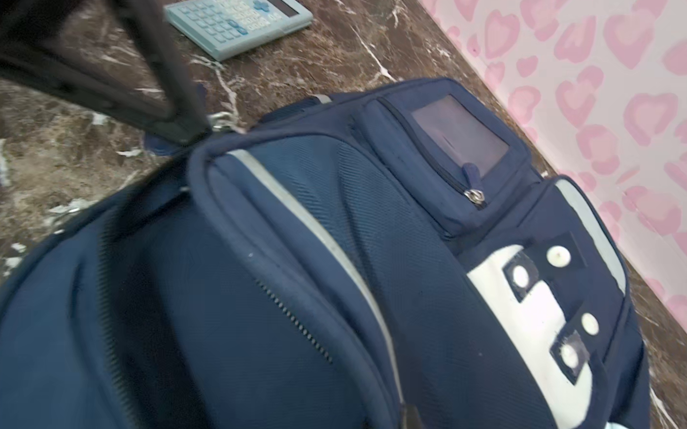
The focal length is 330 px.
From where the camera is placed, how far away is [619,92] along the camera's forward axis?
1.346ft

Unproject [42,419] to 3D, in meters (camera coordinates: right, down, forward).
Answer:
(-0.086, 0.056, 0.107)

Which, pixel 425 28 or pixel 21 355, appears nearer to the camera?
pixel 21 355

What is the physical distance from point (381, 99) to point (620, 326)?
25.7 centimetres

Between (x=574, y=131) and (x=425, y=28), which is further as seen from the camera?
(x=425, y=28)

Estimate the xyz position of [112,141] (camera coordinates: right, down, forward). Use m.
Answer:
(-0.190, -0.057, 0.303)

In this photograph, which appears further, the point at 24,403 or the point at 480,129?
the point at 480,129

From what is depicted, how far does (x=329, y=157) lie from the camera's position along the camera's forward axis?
0.190m

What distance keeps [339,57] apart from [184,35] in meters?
0.186

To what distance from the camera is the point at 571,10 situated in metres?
0.442

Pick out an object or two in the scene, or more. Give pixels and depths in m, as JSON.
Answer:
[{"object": "calculator", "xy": [237, 18], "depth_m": 0.411}]

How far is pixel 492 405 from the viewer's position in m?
0.153

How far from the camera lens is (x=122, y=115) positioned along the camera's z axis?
0.477ft

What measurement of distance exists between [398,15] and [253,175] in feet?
1.883

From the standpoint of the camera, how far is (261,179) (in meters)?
0.123

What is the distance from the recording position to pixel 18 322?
0.124 m

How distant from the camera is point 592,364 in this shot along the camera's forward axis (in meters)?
0.207

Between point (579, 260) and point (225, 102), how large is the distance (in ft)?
1.196
